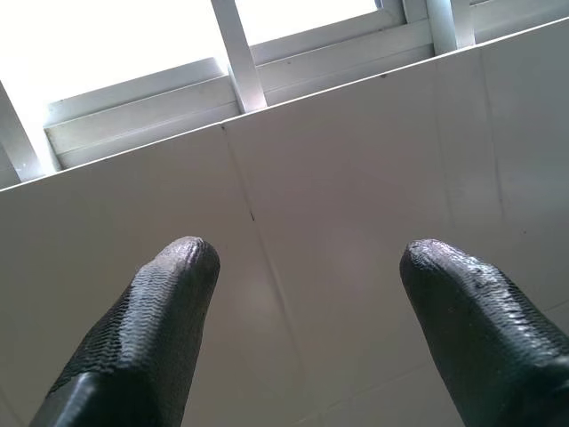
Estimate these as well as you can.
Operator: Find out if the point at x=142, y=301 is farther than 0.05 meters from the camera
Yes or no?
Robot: yes
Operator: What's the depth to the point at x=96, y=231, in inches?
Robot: about 9.0 inches
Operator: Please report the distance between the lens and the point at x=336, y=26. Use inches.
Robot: about 12.5 inches
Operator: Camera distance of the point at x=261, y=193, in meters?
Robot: about 0.244 meters
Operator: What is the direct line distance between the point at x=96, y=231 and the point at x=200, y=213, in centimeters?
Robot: about 6.6 centimeters
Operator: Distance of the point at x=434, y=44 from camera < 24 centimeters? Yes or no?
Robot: no
